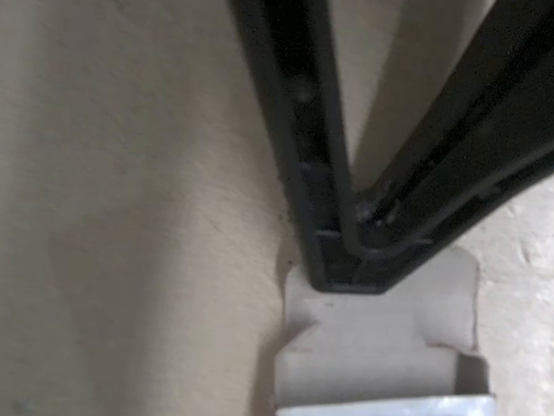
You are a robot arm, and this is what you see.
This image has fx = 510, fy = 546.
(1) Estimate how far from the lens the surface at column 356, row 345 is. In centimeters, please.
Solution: 9.3 cm.
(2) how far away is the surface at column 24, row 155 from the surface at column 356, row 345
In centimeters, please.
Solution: 7.1 cm.
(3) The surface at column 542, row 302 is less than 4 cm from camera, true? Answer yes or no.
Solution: No.
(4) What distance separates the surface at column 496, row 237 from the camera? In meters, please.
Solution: 0.095 m.
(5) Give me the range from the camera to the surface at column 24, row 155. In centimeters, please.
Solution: 11.1 cm.
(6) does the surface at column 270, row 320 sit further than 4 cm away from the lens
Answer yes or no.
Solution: Yes.
